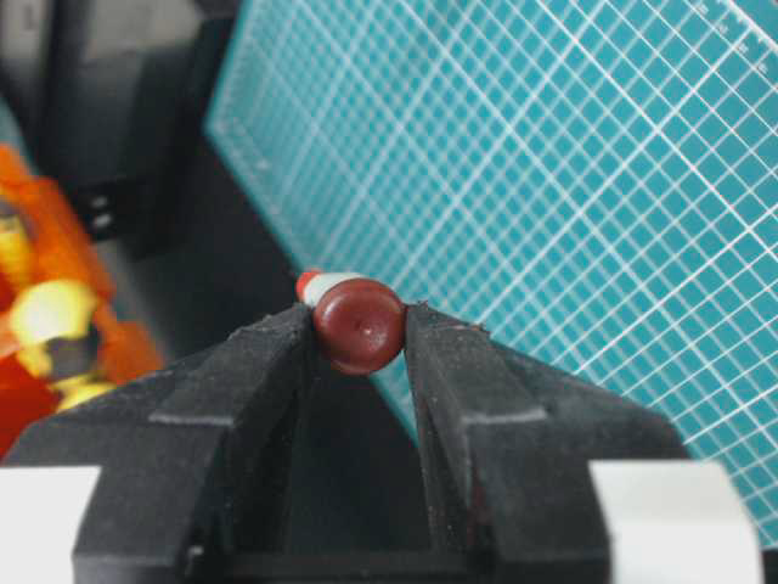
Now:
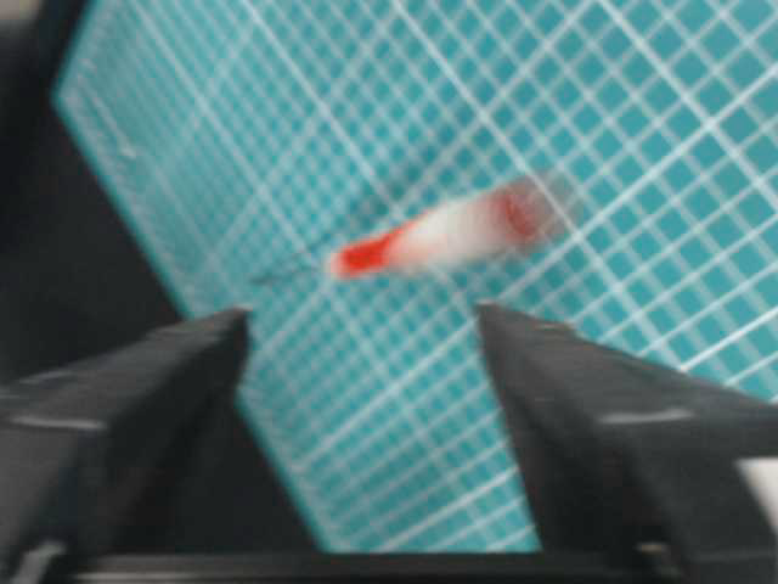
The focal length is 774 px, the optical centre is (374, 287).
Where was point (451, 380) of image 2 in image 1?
[503, 326]
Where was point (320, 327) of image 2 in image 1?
[409, 292]
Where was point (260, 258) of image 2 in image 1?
[363, 242]
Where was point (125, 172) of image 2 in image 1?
[262, 180]
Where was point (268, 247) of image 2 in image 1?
[368, 233]
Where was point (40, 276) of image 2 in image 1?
[203, 264]
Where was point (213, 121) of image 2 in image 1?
[322, 139]
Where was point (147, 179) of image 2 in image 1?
[278, 185]
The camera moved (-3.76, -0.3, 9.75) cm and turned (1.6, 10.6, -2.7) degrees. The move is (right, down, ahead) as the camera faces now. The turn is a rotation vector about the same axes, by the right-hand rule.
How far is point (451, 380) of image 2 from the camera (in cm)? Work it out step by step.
Match in image 1: (503, 326)
Lens distortion: small
Corrected for the turn = (503, 326) rotated by (-1.6, -10.6, 2.7) degrees = (356, 350)
Shift in x = 356 − 451 = -95 px
Pixels from centre = 356 − 374 = -18 px
Depth = (focal length × move right − pixels from centre × move ahead) / shift = (774 × (-3.76) − (-18) × 9.75) / (-95) = (-2910.24 − (-175.5)) / (-95) = -2734.74 / (-95) = 28.8 cm
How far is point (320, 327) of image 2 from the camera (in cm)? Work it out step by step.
Match in image 1: (409, 292)
Lens distortion: small
Corrected for the turn = (409, 292) rotated by (-1.6, -10.6, 2.7) degrees = (264, 312)
Shift in x = 264 − 320 = -56 px
Pixels from centre = 264 − 374 = -110 px
Depth = (focal length × move right − pixels from centre × move ahead) / shift = (774 × (-3.76) − (-110) × 9.75) / (-56) = (-2910.24 − (-1072.5)) / (-56) = -1837.74 / (-56) = 32.8 cm
